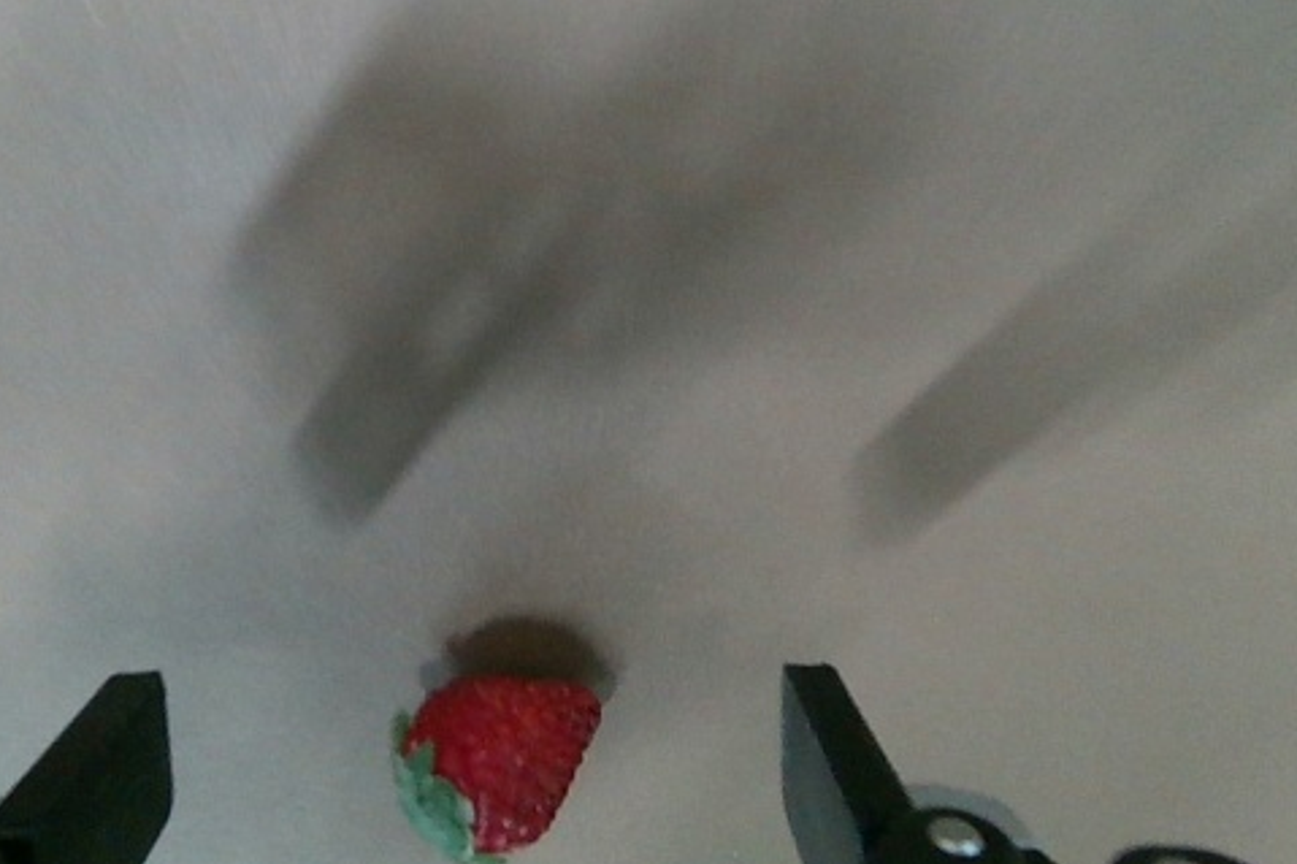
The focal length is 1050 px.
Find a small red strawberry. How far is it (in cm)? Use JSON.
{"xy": [488, 757], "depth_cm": 18.9}
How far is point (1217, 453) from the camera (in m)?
0.170
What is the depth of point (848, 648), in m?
0.197
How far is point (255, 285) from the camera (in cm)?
16.9
